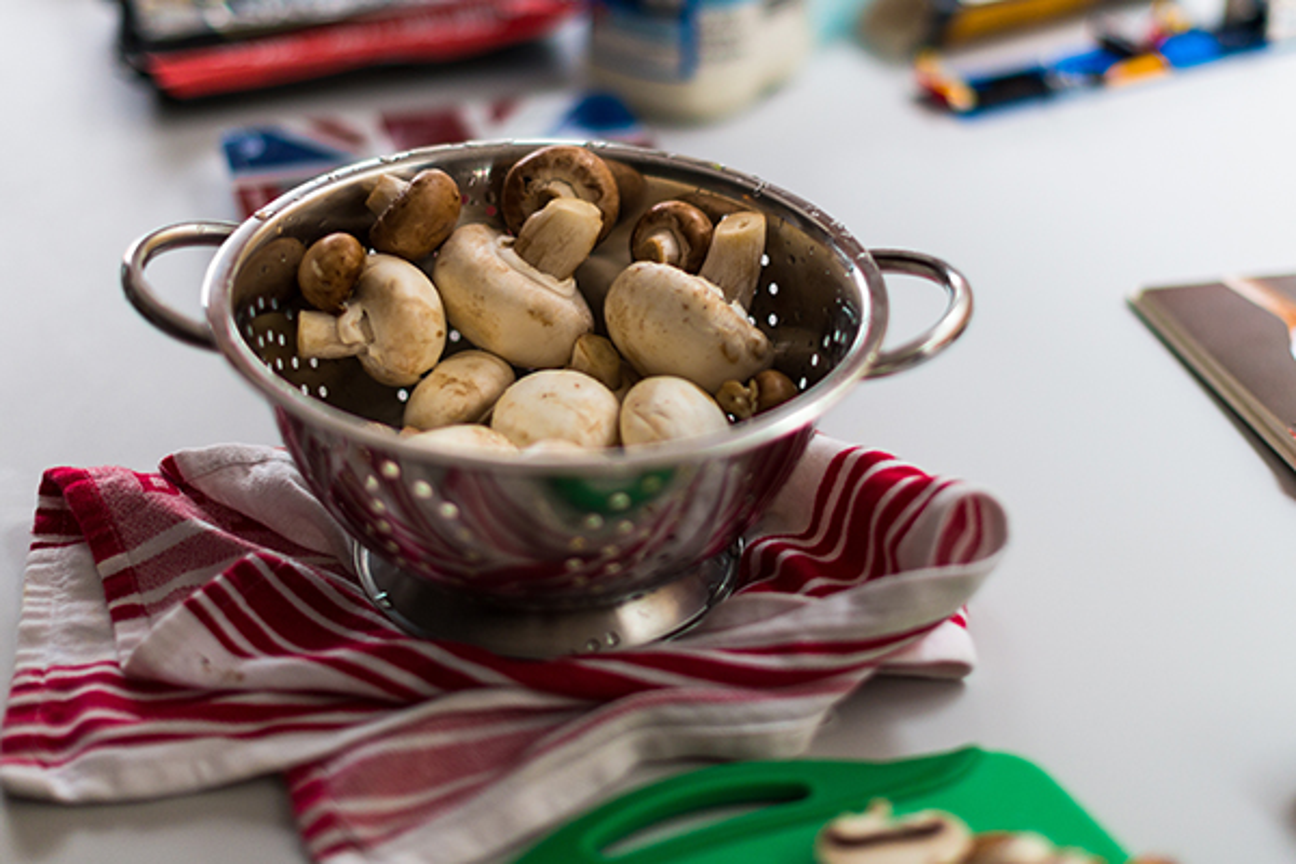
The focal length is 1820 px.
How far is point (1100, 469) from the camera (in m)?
0.741
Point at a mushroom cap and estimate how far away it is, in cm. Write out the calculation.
Pixel: (681, 327)
Opposite edges: (608, 292), (767, 366)
Size in pixels = sqrt((767 - 608)^2 + (366 - 292)^2) = 175 px
Physical size: about 6.2 cm
Distance = focal length * physical size / size in pixels = 1820 * 6.2 / 175 = 64.5 cm
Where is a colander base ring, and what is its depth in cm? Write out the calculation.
Pixel: (545, 621)
Opposite edges: (381, 608), (731, 590)
Size in pixels = sqrt((731 - 381)^2 + (608 - 590)^2) = 350 px
Physical size: about 12.1 cm
Distance = focal length * physical size / size in pixels = 1820 * 12.1 / 350 = 62.9 cm
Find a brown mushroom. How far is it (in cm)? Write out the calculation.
Pixel: (558, 184)
Opposite edges: (502, 189), (614, 182)
Size in pixels = sqrt((614 - 502)^2 + (189 - 182)^2) = 112 px
Physical size: about 4.2 cm
Distance = focal length * physical size / size in pixels = 1820 * 4.2 / 112 = 68.2 cm
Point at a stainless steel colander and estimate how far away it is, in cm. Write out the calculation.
Pixel: (543, 510)
Opposite edges: (128, 297), (951, 342)
Size in pixels = sqrt((951 - 128)^2 + (342 - 297)^2) = 824 px
Physical size: about 27.4 cm
Distance = focal length * physical size / size in pixels = 1820 * 27.4 / 824 = 60.5 cm
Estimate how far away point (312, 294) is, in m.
0.659
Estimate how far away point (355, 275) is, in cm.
65.8
